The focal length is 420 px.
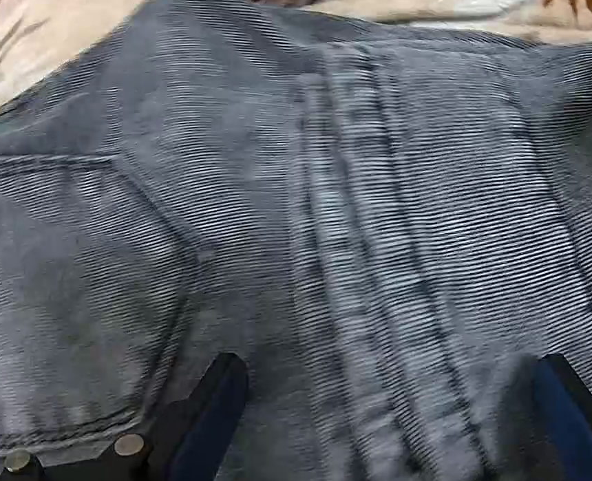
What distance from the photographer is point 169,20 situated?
0.158 meters

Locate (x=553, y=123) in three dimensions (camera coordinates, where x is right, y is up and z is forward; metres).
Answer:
(0.093, 0.045, 0.131)

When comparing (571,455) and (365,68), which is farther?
(365,68)

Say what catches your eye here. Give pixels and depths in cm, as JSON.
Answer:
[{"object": "pants", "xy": [318, 221], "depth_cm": 13.1}, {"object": "stitched back pocket", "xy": [37, 295], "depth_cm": 12.6}]

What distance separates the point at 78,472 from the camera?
6.9 centimetres

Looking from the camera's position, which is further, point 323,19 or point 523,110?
point 323,19

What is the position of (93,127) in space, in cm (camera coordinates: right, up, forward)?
(-8.4, 4.4, 15.4)

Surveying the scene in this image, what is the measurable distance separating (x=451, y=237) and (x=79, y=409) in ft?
0.422

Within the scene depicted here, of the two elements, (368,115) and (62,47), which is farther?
(62,47)

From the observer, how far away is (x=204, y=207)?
0.138 metres

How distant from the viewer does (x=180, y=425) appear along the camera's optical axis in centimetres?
8.2

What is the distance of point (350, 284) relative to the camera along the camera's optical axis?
0.401 feet

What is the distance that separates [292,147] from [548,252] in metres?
0.090

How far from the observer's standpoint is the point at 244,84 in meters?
0.152

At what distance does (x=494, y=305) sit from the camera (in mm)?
112

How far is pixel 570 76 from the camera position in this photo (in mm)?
137

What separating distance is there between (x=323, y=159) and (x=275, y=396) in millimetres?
76

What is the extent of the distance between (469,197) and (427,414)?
0.224ft
